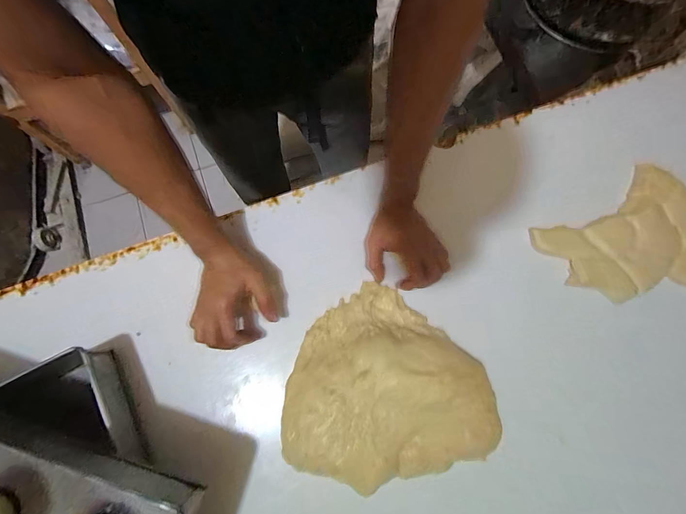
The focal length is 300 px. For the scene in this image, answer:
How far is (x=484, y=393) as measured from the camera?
1.294ft

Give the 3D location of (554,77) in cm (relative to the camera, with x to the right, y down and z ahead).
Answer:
(46.2, -39.3, 66.3)

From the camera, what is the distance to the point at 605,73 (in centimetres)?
63.5

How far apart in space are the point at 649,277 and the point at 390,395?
1.395 feet

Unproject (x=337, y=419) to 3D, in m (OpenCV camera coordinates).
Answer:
(-0.007, 0.204, 0.381)

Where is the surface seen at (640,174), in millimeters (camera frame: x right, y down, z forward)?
(499, -139, 511)

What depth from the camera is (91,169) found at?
0.750m

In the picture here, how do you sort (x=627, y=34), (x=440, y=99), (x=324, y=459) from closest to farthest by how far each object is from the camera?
1. (x=440, y=99)
2. (x=324, y=459)
3. (x=627, y=34)

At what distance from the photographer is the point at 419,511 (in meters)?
0.886

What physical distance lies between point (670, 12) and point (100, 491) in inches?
43.90

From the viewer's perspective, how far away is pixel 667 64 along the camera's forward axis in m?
0.563

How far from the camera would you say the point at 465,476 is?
96.7 centimetres

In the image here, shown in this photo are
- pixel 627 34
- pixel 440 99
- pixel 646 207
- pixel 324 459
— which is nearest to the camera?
pixel 440 99

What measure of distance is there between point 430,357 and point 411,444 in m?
0.109

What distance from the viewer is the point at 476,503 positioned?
2.955 ft

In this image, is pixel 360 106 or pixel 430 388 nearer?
pixel 430 388

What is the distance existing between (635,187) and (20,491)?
92.9 centimetres

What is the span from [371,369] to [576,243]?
374 mm

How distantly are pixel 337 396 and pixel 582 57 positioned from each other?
2.670 ft

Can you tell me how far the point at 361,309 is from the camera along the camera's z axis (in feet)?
1.460

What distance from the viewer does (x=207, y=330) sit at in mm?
402

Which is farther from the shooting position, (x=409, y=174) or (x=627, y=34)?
(x=627, y=34)
